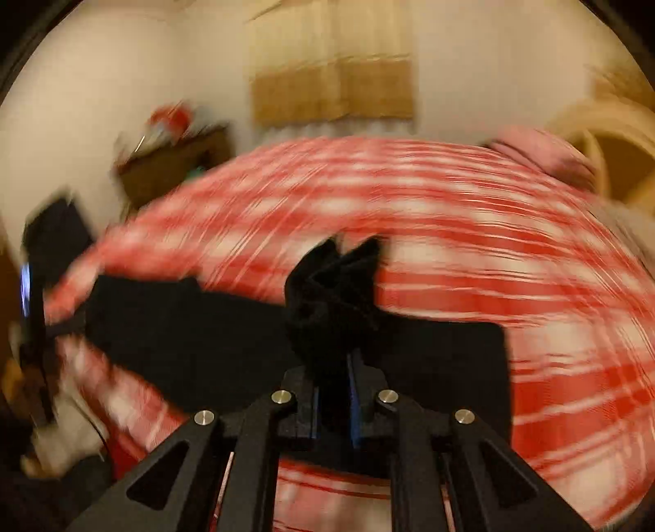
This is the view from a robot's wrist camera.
Question: What's the distance from my viewpoint to the spot at pixel [194, 306] (cm)? Just the number.
Answer: 29

Question: What's the distance from my viewpoint to the spot at pixel [524, 331] (cm)? Just the number.
Answer: 21

Question: What's the distance from my viewpoint to the spot at pixel [128, 189] (cm)? Just the number.
Answer: 150

Question: What's the distance from my viewpoint to the spot at pixel [202, 148] (cm)? Just the number.
Answer: 183

Question: What's the distance from my viewpoint to the spot at pixel [364, 483] (cm)? Just the number.
Answer: 14

Question: What's the distance from my viewpoint to the spot at pixel [287, 75] (cm)? Just the number.
Answer: 165

